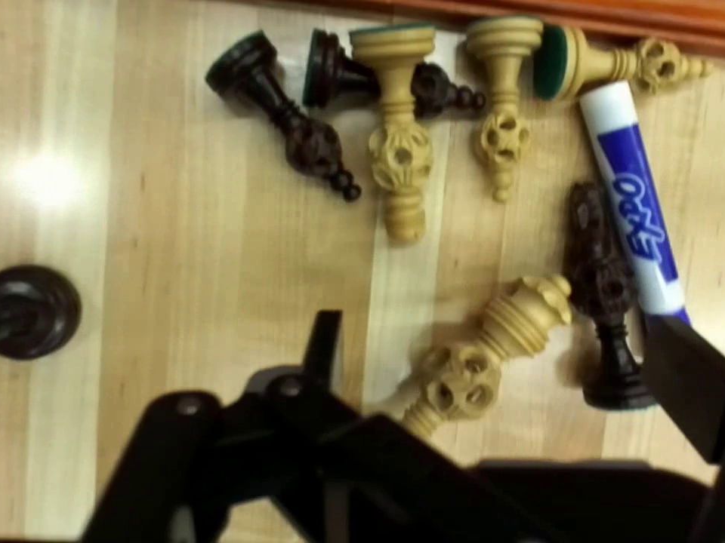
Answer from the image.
[request] i need the depth for the dark pawn near (33,314)
Measure in inches.
[reply] 8.2
[request] distance camera the spot at pixel (154,261)
Measure in inches.
[reply] 8.7
[request] From the camera, how far is the spot at pixel (343,297)? Measure in inches.
[reply] 8.8
[request] Depth to the spot at pixel (689,111), please. Measure in inches.
[reply] 8.7
[request] In this picture, how far from the camera is the spot at pixel (415,243)? Measure in inches.
[reply] 8.8
[request] I'm checking: the spot at pixel (679,500) further than 6 in from the camera? Answer yes or no.
[reply] No
[request] Find the depth of the spot at pixel (391,53). Measure in inches.
[reply] 7.3
